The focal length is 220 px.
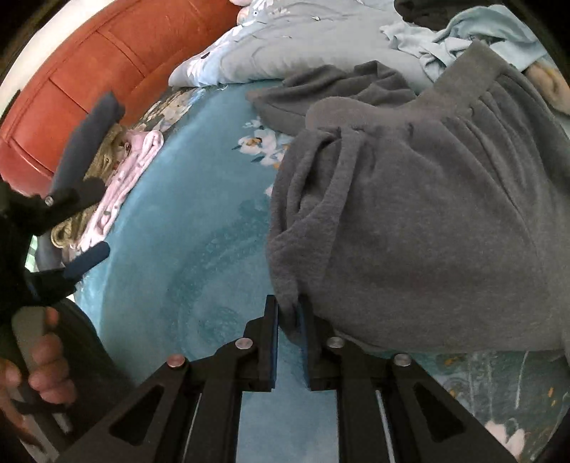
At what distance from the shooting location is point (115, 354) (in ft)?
0.717

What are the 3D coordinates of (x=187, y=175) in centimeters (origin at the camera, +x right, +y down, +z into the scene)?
(-14.3, -10.2, 29.7)

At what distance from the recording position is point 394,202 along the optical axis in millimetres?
105

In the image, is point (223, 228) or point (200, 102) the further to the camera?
point (200, 102)

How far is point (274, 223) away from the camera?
0.427 feet

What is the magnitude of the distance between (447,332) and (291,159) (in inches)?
5.63

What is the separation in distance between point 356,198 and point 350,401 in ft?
0.317

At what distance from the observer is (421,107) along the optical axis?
136 millimetres

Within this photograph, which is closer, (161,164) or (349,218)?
(349,218)

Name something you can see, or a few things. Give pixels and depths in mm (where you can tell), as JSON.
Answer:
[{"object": "grey fleece trousers", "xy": [410, 221], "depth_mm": 99}, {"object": "red-brown headboard", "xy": [107, 71]}, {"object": "gathered waistband", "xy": [474, 96]}]

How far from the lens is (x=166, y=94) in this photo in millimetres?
608

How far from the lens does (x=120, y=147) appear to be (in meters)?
0.325

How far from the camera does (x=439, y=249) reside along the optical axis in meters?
0.091

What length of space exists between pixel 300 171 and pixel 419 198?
0.236 ft

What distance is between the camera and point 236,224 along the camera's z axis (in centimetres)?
21.8

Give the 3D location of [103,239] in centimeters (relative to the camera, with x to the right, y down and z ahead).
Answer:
(-37.1, -0.7, 34.1)

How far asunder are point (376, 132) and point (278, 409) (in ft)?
0.695

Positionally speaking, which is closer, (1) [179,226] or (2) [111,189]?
(1) [179,226]
